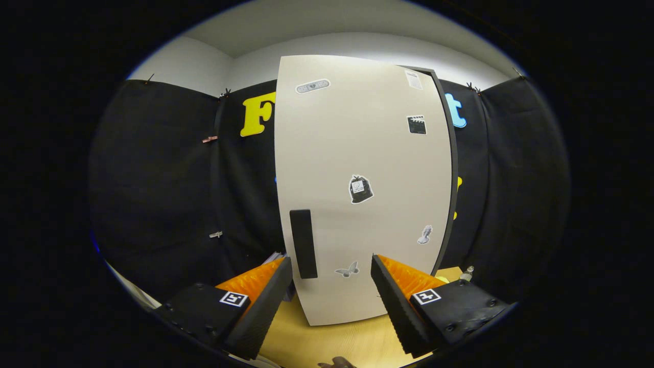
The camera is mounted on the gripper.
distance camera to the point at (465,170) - 749 mm
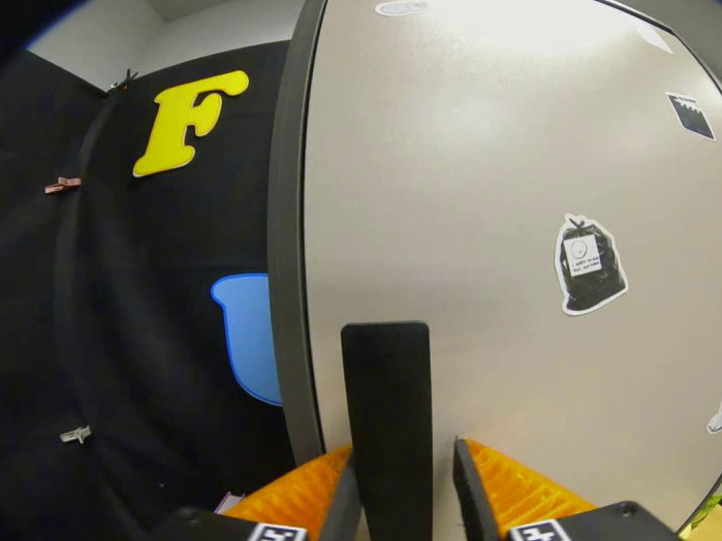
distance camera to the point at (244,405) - 605 mm
